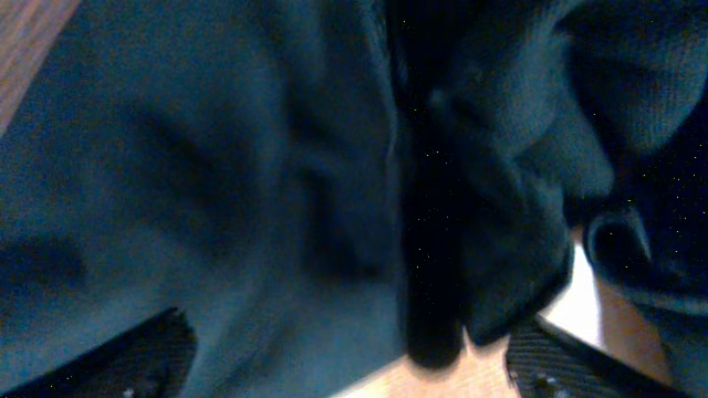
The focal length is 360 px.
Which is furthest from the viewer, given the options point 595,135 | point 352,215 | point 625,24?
point 352,215

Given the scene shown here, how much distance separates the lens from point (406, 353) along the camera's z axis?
128 millimetres

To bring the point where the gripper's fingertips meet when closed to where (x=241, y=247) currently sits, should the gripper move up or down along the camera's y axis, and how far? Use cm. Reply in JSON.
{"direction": "up", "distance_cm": 1.9}

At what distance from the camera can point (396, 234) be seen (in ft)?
0.344

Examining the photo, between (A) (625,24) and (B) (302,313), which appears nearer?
(A) (625,24)

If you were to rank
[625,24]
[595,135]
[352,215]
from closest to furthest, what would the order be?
[625,24]
[595,135]
[352,215]

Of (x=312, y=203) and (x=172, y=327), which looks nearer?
(x=172, y=327)

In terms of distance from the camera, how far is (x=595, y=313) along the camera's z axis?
0.393 feet

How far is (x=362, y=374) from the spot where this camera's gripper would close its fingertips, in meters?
0.049

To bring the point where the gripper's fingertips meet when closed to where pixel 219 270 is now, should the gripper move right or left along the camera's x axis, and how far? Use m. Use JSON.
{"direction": "left", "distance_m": 0.042}

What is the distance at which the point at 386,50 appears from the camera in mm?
82

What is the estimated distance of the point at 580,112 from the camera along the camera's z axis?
75 millimetres

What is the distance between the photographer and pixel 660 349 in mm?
124

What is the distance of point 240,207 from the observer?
10.8 centimetres

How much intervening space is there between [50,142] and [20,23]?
0.030 meters

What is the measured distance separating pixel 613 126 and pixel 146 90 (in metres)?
0.111

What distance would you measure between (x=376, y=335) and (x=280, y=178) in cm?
6.4

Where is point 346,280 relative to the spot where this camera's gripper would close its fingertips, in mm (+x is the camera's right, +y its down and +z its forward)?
(-1, -8, 21)

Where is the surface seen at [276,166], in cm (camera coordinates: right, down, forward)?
(-2.1, -0.9, 10.3)

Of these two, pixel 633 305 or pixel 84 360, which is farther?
pixel 633 305

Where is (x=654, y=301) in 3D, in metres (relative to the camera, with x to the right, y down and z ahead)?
(0.070, 0.024, 0.082)

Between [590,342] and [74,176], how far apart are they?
17.6cm

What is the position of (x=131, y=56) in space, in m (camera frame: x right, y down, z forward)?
(-0.056, -0.036, 0.090)

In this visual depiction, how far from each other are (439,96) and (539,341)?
0.060 m

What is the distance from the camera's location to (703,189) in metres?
0.076

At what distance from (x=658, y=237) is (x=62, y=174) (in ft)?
0.515

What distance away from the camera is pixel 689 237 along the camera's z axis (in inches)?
3.09
